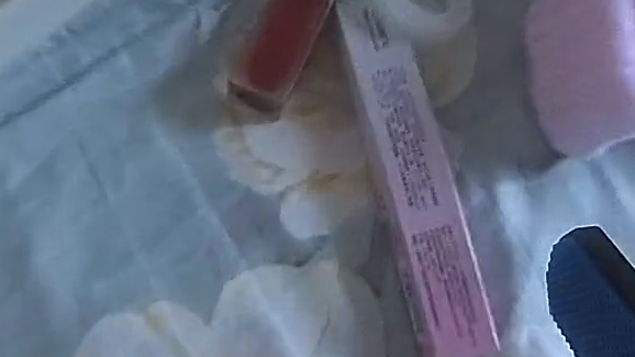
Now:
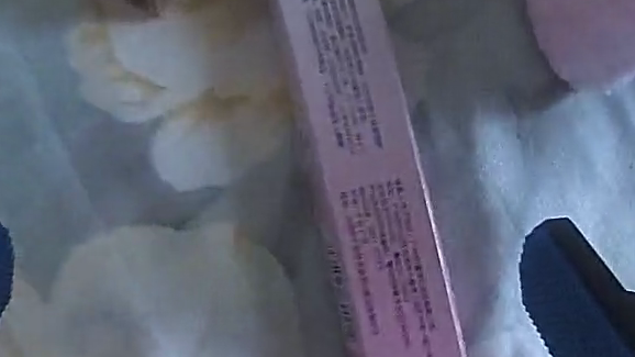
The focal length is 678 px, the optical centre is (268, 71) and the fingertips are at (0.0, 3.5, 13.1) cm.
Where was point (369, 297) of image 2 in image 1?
[433, 304]
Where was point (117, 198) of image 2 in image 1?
[255, 246]
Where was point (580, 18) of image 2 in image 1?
[568, 109]
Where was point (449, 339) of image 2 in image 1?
[486, 331]
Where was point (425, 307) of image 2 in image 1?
[470, 309]
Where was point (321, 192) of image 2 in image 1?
[397, 236]
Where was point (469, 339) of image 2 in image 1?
[499, 331]
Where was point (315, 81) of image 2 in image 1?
[392, 162]
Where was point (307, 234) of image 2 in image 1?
[388, 265]
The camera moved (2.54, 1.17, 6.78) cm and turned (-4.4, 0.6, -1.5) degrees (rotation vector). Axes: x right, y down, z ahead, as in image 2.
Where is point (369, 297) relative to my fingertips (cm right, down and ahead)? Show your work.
In image 1: (433, 304)
Lens distortion: too large to triangulate
Depth by eye ≈ 13.0 cm
Right of the camera ≈ 2.0 cm
Down from the camera ≈ 4.6 cm
Offset = (right, down, depth) - fingertips = (2.0, 4.6, 13.0) - (0.0, 3.5, 13.1) = (2.0, 1.1, -0.1) cm
Would the fingertips close on that exact spot? maybe
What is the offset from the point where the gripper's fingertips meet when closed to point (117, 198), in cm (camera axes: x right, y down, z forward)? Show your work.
In image 1: (255, 246)
Lens distortion: small
Corrected for the turn = (255, 246) rotated by (4.4, -0.6, 1.5) degrees = (244, 191)
Shift in x = 244 - 117 = 127 px
Pixels from centre = 244 - 268 = -24 px
Depth = (focal length * move right - pixels from centre * move ahead) / shift = (678 * 2.54 - (-24) * 6.78) / 127 = (1722.12 - (-162.72)) / 127 = 1884.84 / 127 = 14.8 cm
Right of the camera ≈ -3.4 cm
Down from the camera ≈ 2.9 cm
Offset = (right, down, depth) - fingertips = (-3.4, 2.9, 14.8) - (0.0, 3.5, 13.1) = (-3.4, -0.6, 1.7) cm
Would the fingertips close on that exact spot? no
